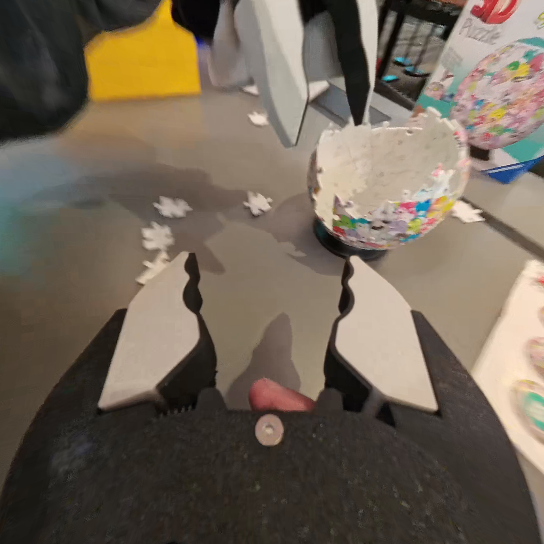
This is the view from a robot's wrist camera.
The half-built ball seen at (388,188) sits twenty-five centimetres from the camera.
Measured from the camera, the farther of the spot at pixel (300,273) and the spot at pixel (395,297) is the spot at pixel (300,273).
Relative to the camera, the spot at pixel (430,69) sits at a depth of two hundred sixty-six centimetres.
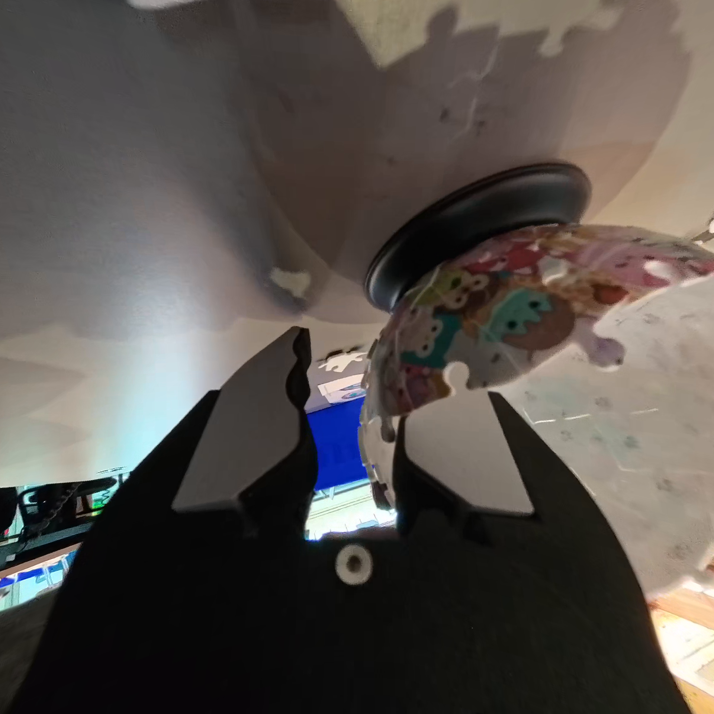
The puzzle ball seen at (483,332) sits seven centimetres from the camera.
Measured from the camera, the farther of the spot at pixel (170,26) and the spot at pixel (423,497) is the spot at pixel (423,497).
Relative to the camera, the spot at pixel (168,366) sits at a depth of fifteen centimetres.
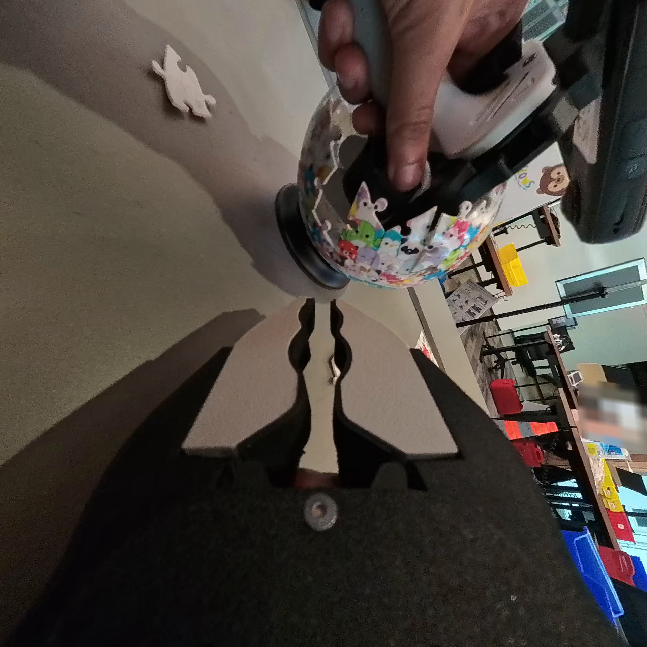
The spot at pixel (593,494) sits one hundred ninety-eight centimetres from the camera.
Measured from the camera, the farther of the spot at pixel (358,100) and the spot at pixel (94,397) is the spot at pixel (358,100).
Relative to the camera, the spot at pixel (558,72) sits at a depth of eleven centimetres.
